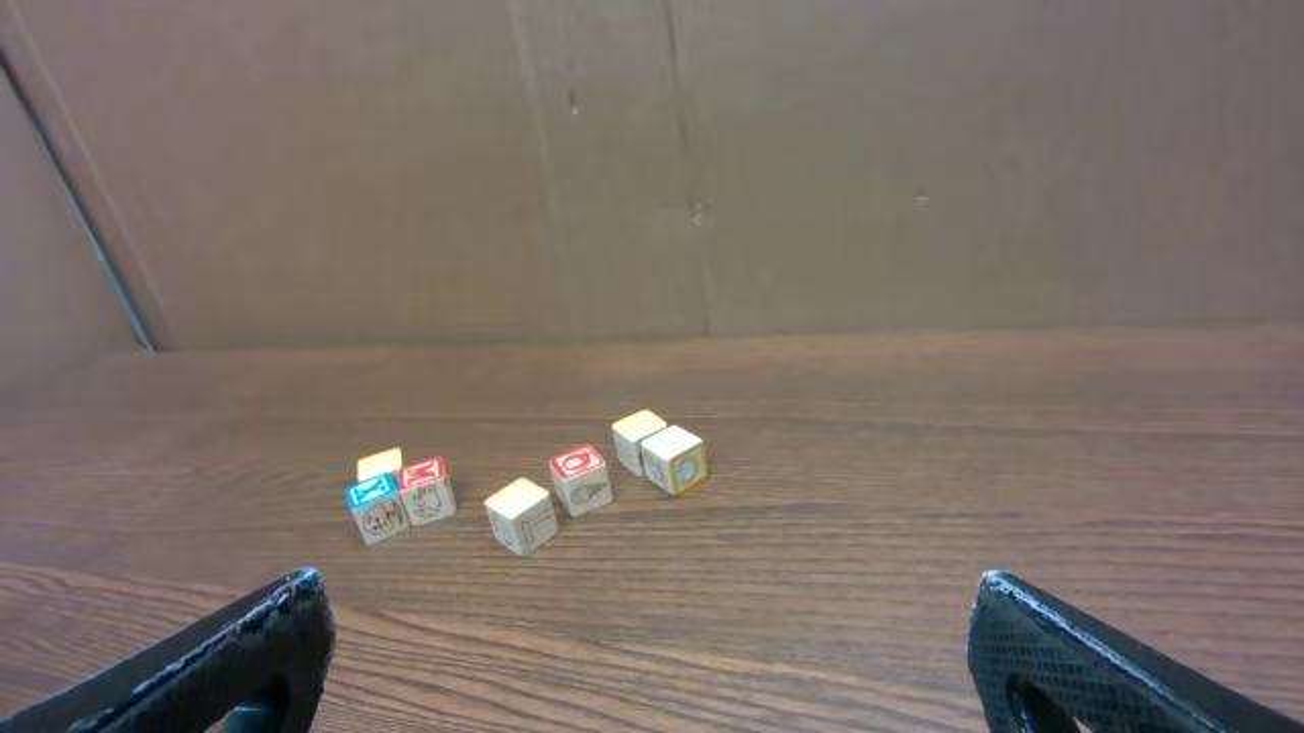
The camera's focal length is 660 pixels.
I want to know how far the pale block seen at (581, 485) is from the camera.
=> Approx. 41.8 centimeters.
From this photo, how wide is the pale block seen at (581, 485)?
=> Approx. 3.3 centimeters.
